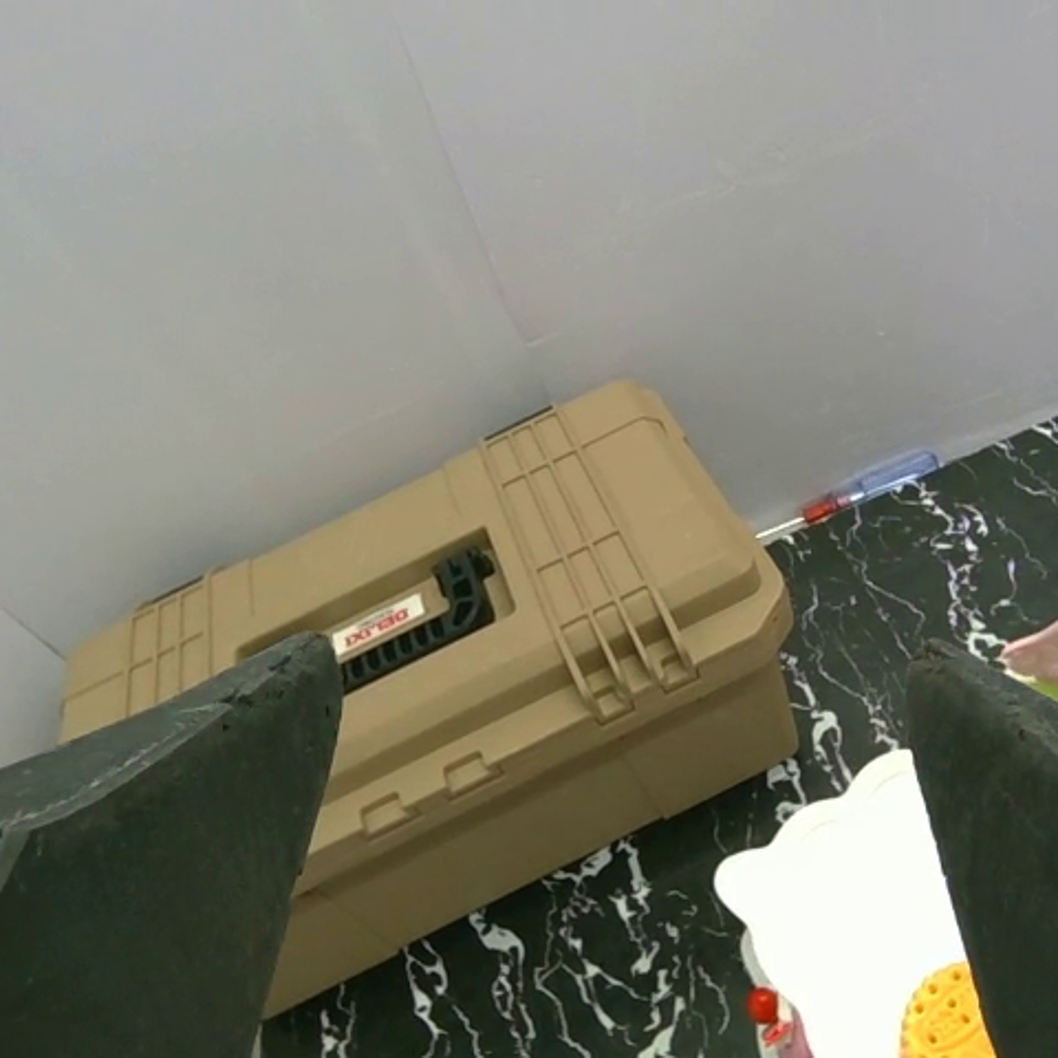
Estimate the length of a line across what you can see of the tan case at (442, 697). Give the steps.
Real span ≈ 26.4 cm
Edges: (351, 515), (532, 877)
Span in pixels = √((532 - 351)² + (877 - 515)²) = 405 px
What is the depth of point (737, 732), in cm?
59.6
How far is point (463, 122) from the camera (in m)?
0.570
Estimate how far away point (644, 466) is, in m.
0.573
